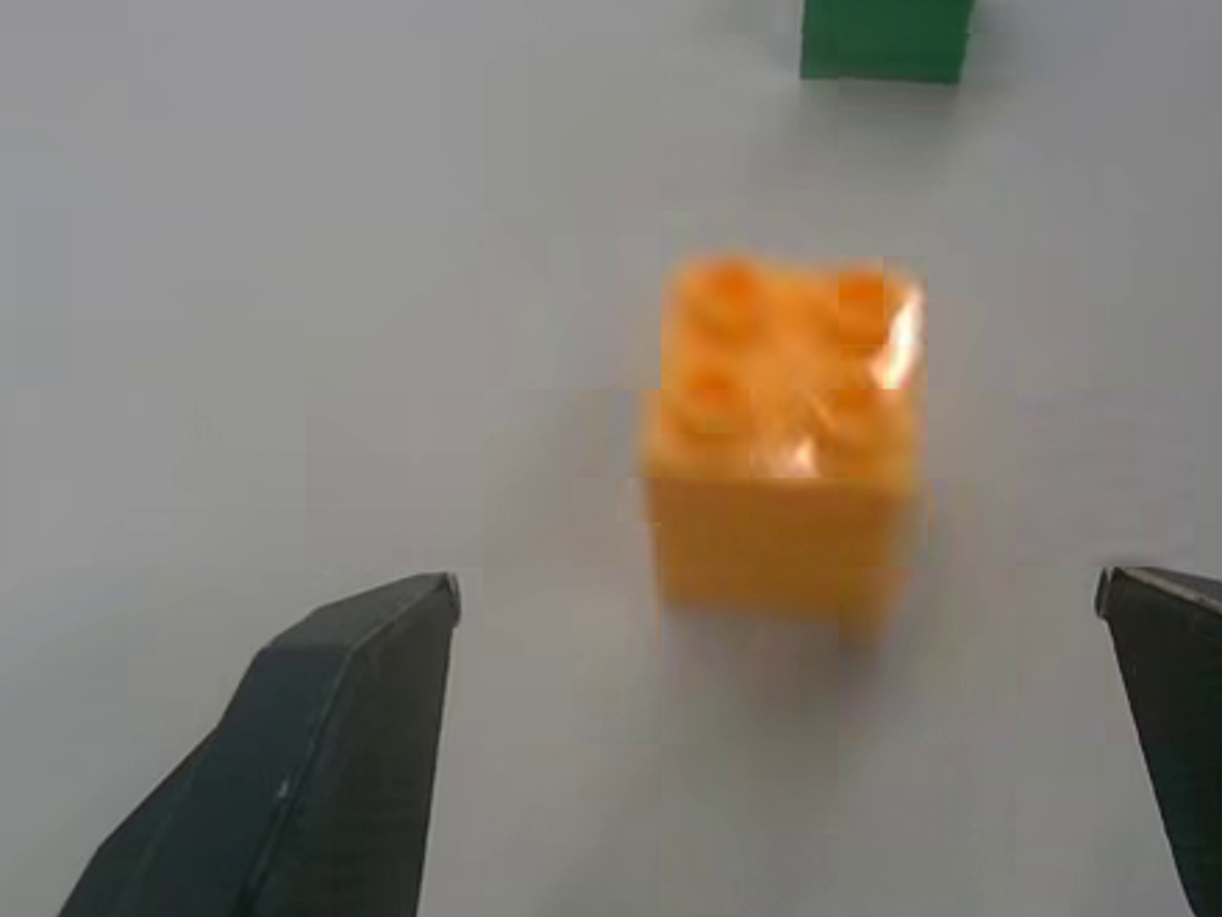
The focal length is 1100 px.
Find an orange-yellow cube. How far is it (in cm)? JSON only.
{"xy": [781, 418], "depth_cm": 12.8}
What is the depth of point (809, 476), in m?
0.12
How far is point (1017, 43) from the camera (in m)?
0.20
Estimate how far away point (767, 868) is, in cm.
12.7
